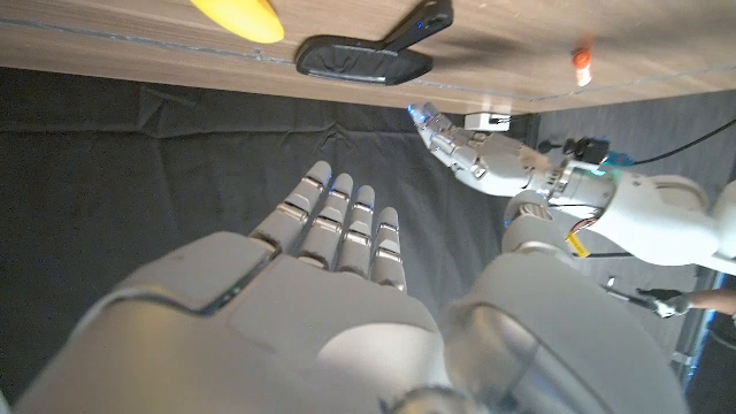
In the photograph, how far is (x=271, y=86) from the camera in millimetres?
539

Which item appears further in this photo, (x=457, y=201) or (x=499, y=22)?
(x=457, y=201)

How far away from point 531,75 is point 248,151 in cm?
61.2

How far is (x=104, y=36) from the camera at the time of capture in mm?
300

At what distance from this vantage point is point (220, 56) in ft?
1.183

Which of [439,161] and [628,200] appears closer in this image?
[628,200]

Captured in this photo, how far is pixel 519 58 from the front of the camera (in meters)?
0.364

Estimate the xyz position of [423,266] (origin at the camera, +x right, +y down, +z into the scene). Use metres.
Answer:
(0.184, 0.167, 0.918)

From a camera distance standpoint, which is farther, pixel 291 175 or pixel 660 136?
pixel 660 136

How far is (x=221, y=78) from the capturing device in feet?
1.572

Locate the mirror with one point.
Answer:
[368,52]

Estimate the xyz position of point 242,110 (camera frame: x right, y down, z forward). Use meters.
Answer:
(-0.307, -0.228, 0.601)

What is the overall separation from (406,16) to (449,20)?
4.4 centimetres

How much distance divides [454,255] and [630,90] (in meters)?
0.624

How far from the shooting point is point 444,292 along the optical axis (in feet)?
3.238

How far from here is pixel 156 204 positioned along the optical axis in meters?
0.571

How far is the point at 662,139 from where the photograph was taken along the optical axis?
56.19 inches

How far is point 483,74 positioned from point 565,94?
30.1cm
